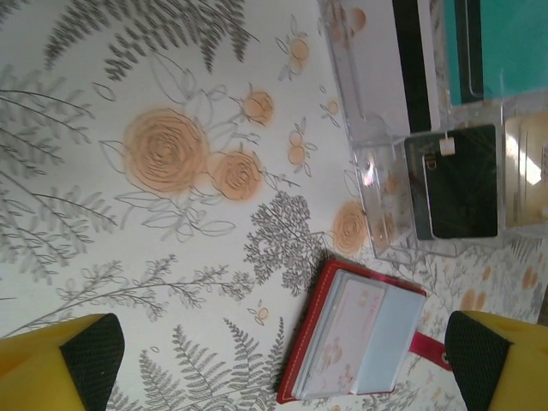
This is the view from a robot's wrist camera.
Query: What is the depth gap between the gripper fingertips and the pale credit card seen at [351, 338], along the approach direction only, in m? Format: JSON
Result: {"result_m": 0.115}
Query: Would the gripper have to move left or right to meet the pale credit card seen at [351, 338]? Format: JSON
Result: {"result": "right"}
